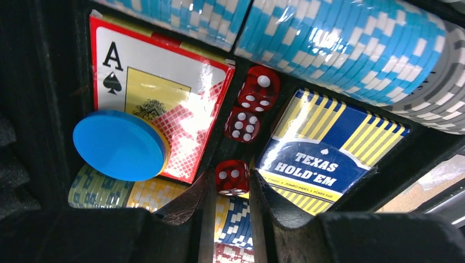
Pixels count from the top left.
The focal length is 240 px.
Operator: How wide should I open the fingers to get around the blue chip (inches)? Reply in plain English.
Robot: The width across the blue chip works out to 2.0 inches.
Operator: Estimate how far from the lens the ace-faced deck is. In inches, please. Reply in plain English.
Robot: The distance between the lens and the ace-faced deck is 4.7 inches.
Operator: What's the z-distance of the red die from the camera (inches)? Reply in plain English.
Robot: The red die appears at a camera distance of 5.4 inches.
